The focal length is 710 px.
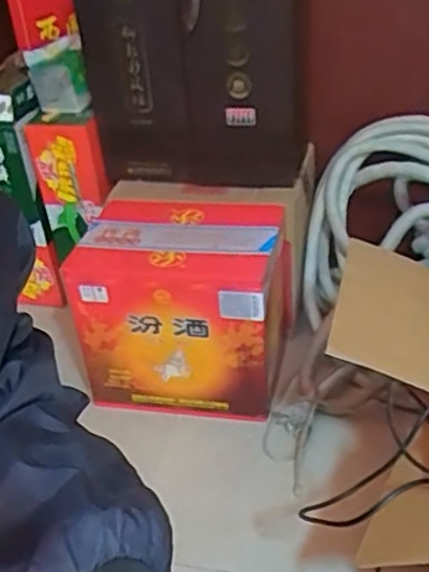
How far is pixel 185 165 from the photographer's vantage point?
1286 millimetres

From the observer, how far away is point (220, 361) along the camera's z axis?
1150mm

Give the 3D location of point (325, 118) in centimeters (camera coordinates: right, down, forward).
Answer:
(21.9, -32.3, 146.5)

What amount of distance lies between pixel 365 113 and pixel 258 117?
0.277m

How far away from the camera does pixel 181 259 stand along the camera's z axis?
111.1cm

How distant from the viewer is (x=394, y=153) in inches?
51.34

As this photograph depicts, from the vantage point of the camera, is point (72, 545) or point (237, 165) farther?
point (237, 165)

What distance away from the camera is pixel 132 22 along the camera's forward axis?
3.892 feet

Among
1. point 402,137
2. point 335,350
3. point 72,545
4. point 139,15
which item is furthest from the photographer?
point 402,137

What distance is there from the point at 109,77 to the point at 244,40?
0.849ft

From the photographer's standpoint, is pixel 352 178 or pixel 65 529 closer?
pixel 65 529

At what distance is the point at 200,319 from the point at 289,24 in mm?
476

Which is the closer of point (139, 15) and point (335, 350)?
point (335, 350)

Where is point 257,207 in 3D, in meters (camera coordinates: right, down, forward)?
(0.071, -0.126, 1.216)

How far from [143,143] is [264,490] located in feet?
2.111

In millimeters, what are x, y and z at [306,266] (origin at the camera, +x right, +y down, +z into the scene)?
(174, -34, 1358)

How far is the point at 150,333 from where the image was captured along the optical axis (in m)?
1.140

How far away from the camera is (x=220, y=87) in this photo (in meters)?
1.206

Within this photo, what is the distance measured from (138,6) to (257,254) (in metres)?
0.426

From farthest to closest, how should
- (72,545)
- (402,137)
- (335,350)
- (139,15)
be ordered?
1. (402,137)
2. (139,15)
3. (335,350)
4. (72,545)

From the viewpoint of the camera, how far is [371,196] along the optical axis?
1351 mm

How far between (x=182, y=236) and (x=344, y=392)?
0.397 m

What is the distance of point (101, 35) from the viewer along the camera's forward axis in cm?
123.8
